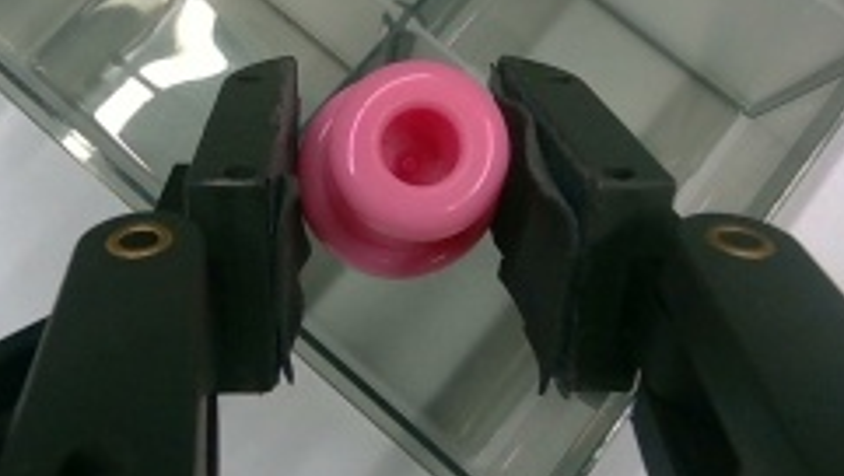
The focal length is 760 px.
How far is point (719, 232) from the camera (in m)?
0.073
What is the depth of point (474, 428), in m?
0.148
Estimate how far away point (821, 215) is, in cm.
15.9
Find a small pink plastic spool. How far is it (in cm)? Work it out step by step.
Pixel: (404, 145)
Opposite edges: (402, 64), (402, 274)
Size in pixels = 274 - 64 = 210 px
True size ≈ 2.6 cm
Distance = focal length · true size / size in pixels = 760 · 2.6 / 210 = 9.4 cm
